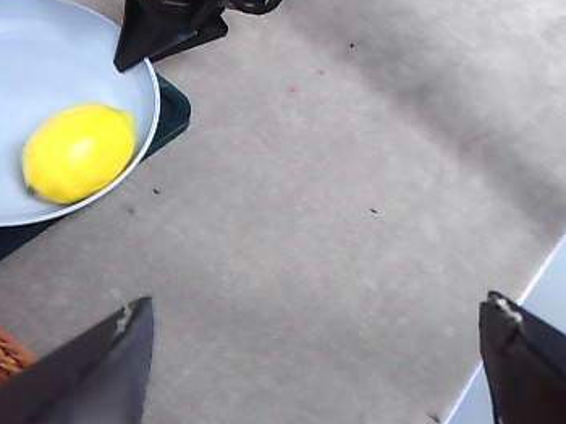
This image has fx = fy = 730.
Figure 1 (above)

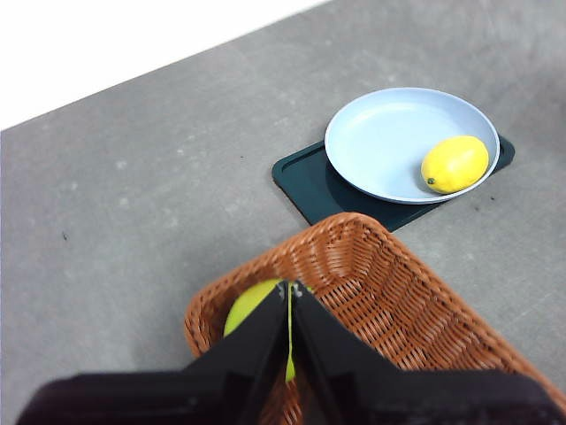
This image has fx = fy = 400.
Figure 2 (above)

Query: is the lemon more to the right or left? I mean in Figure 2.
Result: right
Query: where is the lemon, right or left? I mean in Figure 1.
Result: left
